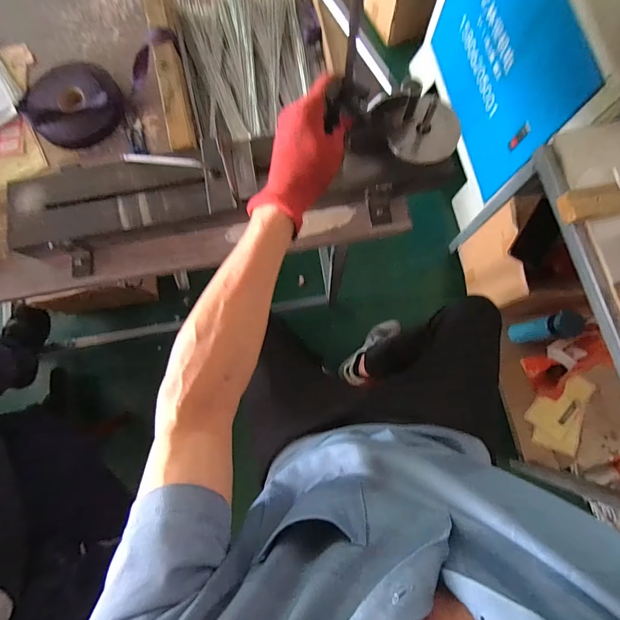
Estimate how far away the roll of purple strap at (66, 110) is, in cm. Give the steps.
Opposite edges: (38, 133), (111, 75)
Actual span ≈ 14.0 cm
Apparent span = sqrt((111 - 38)^2 + (133 - 75)^2) = 93 px
Focal length ≈ 350 px
Depth = focal length * actual span / apparent span = 350 * 14.0 / 93 = 52.7 cm
